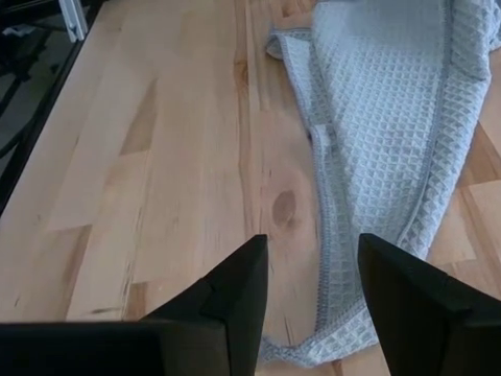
Q1. To center the microfiber towel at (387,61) on the gripper's axis, what sideways and vertical motion is required?
A1. right 0.072 m, then up 0.059 m

Q2. Ignoring left-right and up-down, how far ahead of the fingers along the gripper's axis is the microfiber towel?
A2. 0.211 m

